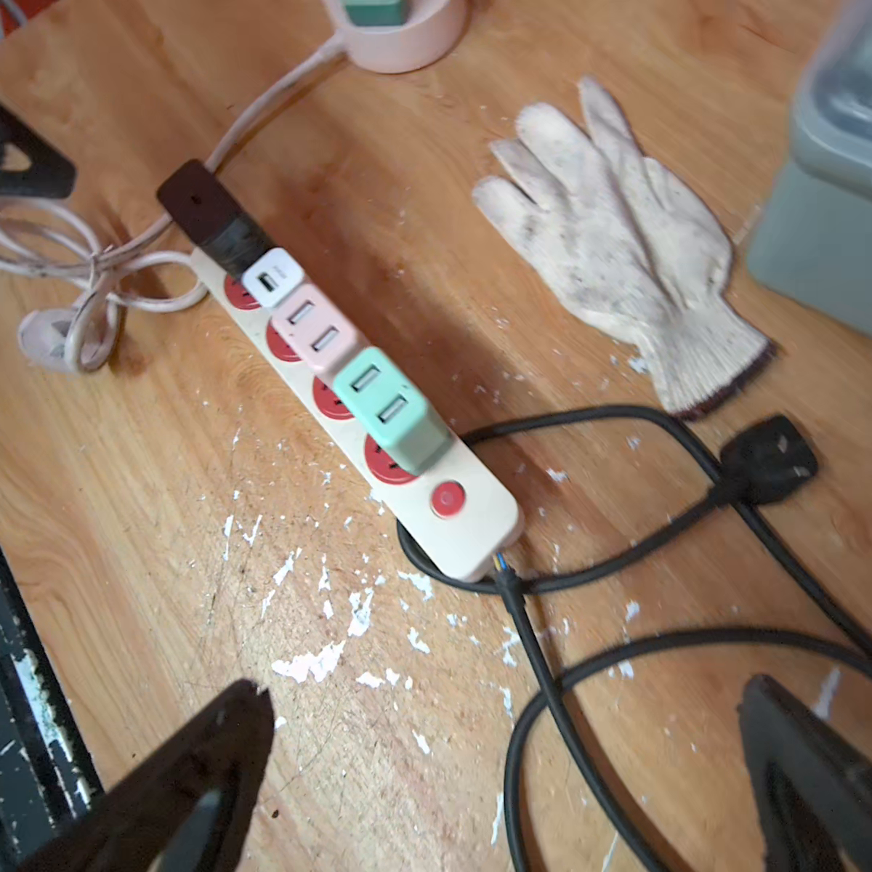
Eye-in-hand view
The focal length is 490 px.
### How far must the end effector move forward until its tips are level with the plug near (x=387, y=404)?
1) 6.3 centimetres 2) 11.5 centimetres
2) 11.5 centimetres

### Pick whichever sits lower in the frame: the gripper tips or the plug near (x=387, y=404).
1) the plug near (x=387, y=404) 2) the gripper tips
2) the gripper tips

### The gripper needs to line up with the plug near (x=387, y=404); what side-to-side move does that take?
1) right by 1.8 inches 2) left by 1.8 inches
2) left by 1.8 inches

